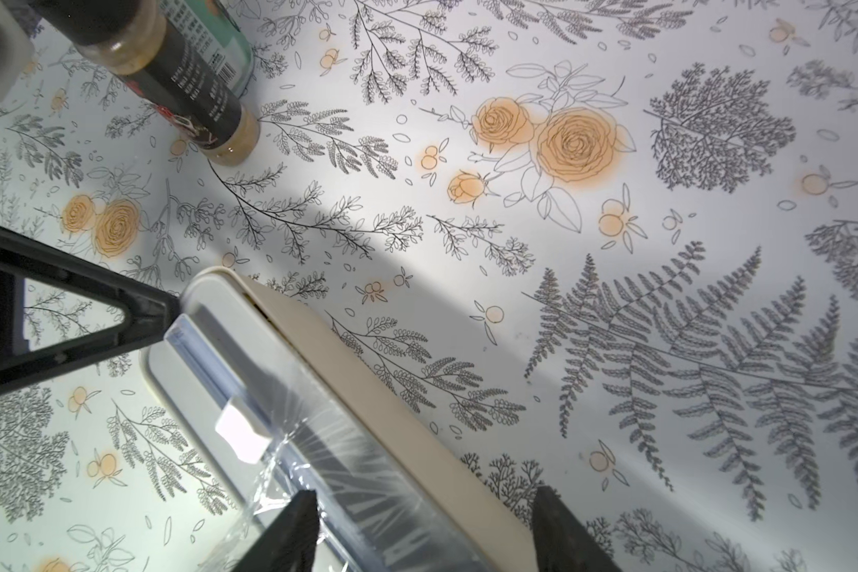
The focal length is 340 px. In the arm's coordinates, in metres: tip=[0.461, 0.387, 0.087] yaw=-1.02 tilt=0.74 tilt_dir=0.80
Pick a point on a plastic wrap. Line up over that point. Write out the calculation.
Plastic wrap: pixel (347, 481)
Spot straight below the gripper: (423, 505)
Gap right in the picture ~ -0.022 m
Gap up in the picture ~ 0.006 m
Picture right, in the arm's axes = (cos(yaw), sin(yaw)) = (cos(-1.02), sin(-1.02)) = (0.523, -0.852)
Picture up, in the arm's axes = (-sin(yaw), cos(yaw)) = (0.852, 0.523)
Move = gap right * picture right + gap up * picture up = -0.022 * (0.523, -0.852) + 0.006 * (0.852, 0.523) = (-0.006, 0.022) m
Target = tip + move = (0.461, 0.387) + (-0.006, 0.022) = (0.455, 0.409) m
Distance to move = sqrt((-0.006)**2 + 0.022**2) = 0.023 m
Lined up already (within 0.02 m)? 0.023 >= 0.02, so no
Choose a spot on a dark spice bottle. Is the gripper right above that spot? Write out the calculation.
Dark spice bottle: pixel (178, 69)
Spot straight below the gripper: (423, 505)
Gap right in the picture ~ -0.124 m
Gap up in the picture ~ 0.173 m
Picture right, in the arm's axes = (cos(yaw), sin(yaw)) = (cos(-1.02), sin(-1.02)) = (0.523, -0.852)
Picture up, in the arm's axes = (-sin(yaw), cos(yaw)) = (0.852, 0.523)
Move = gap right * picture right + gap up * picture up = -0.124 * (0.523, -0.852) + 0.173 * (0.852, 0.523) = (0.083, 0.196) m
Target = tip + move = (0.461, 0.387) + (0.083, 0.196) = (0.544, 0.583) m
Distance to move = sqrt(0.083**2 + 0.196**2) = 0.213 m
Lined up (within 0.02 m)? 0.213 >= 0.02, so no
